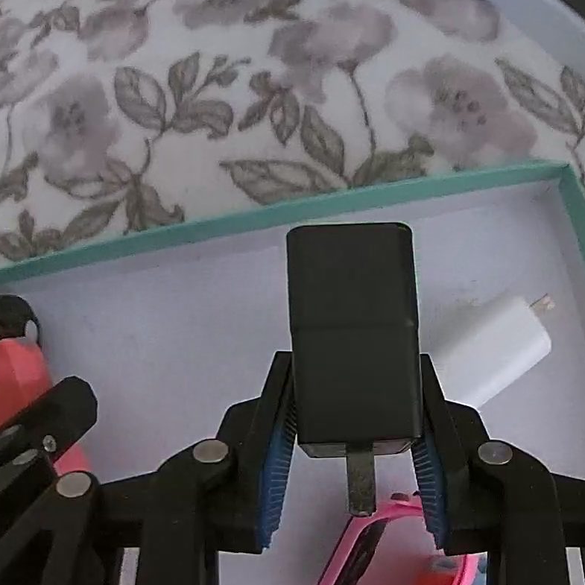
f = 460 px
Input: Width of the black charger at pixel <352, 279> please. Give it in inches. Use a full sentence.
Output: Measured across, the black charger at pixel <352, 279> comes to 1.0 inches.
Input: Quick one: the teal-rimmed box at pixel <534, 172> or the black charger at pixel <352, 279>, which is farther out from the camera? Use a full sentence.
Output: For the black charger at pixel <352, 279> versus the teal-rimmed box at pixel <534, 172>, the deeper object is the teal-rimmed box.
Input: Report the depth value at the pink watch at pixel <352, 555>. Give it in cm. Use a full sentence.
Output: The pink watch at pixel <352, 555> appears at a camera distance of 13.6 centimeters.
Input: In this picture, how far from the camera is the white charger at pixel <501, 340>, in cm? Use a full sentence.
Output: The camera is separated from the white charger at pixel <501, 340> by 13.6 centimeters.
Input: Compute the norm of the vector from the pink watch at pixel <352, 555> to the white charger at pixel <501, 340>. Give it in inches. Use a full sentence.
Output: distance from the pink watch at pixel <352, 555> to the white charger at pixel <501, 340> is roughly 3.7 inches
